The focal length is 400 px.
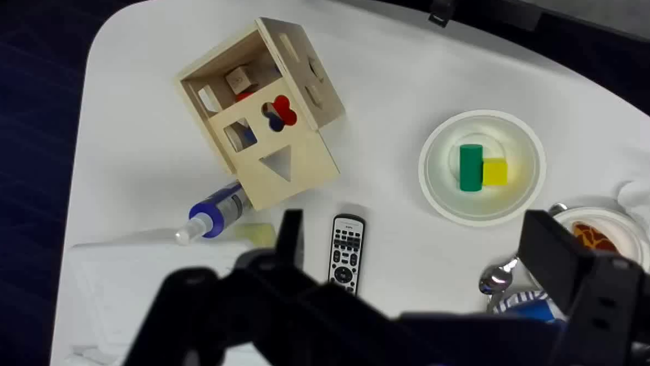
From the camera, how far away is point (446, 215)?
557 millimetres

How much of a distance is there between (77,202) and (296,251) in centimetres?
79.8

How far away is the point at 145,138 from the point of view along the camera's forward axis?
70.0 cm

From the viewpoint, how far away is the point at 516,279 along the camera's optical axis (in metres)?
0.606

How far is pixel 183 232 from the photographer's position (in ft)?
1.659

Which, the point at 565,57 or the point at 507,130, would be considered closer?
the point at 507,130

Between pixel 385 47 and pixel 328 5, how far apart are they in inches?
3.93

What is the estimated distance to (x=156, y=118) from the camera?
26.88 inches

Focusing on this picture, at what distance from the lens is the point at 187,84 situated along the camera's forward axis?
1.722ft

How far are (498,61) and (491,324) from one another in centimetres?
51.2

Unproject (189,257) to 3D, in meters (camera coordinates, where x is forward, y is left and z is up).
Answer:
(0.583, 0.193, -0.107)

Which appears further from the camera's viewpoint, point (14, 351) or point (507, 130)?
point (14, 351)

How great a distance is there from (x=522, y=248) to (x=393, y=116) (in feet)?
1.446

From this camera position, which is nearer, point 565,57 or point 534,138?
point 534,138

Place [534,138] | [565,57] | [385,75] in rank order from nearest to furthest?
1. [534,138]
2. [385,75]
3. [565,57]

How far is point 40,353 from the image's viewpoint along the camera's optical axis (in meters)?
2.196

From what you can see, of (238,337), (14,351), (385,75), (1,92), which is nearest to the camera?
(238,337)

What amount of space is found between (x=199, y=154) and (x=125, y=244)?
7.10 inches

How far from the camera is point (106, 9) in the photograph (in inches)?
60.28

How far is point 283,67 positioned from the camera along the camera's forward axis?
46.6 cm

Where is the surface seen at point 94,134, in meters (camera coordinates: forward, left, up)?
(0.725, 0.407, 0.086)

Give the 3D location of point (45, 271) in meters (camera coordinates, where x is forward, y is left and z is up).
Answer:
(2.005, 1.356, -0.429)

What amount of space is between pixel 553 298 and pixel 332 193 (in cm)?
51.0
